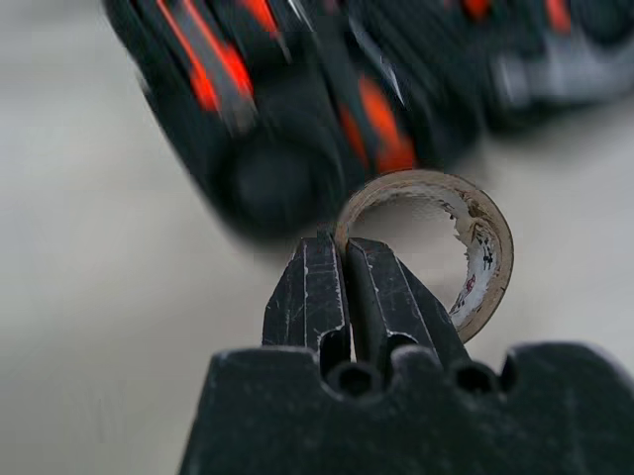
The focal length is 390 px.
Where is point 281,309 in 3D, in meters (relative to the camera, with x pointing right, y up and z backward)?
(-0.005, -0.013, -0.070)

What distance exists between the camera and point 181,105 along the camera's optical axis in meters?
0.196

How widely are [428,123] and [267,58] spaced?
9.0 centimetres

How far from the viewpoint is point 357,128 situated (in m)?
0.194

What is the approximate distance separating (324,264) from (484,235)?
0.183 feet

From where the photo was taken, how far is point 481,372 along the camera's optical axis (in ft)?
0.201

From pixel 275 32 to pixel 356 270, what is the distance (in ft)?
0.568

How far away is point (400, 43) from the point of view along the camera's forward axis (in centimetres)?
21.4

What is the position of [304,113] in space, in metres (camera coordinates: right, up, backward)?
(-0.004, 0.062, -0.198)

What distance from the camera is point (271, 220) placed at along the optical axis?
182 millimetres

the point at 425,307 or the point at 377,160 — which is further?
the point at 377,160

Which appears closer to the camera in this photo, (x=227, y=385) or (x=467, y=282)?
(x=227, y=385)

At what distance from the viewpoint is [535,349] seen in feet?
0.204

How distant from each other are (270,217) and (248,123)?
0.170ft

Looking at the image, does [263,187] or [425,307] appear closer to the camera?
[425,307]

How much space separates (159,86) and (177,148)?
3.8 centimetres

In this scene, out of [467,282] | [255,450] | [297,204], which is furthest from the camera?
[297,204]

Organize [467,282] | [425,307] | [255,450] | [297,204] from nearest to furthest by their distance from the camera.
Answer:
1. [255,450]
2. [425,307]
3. [467,282]
4. [297,204]

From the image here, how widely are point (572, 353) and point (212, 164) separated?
164 millimetres

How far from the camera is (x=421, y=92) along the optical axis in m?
0.202

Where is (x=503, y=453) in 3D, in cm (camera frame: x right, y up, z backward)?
(2.3, -2.6, -4.6)

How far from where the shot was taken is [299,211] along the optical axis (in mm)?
184

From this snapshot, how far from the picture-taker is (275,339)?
0.065m
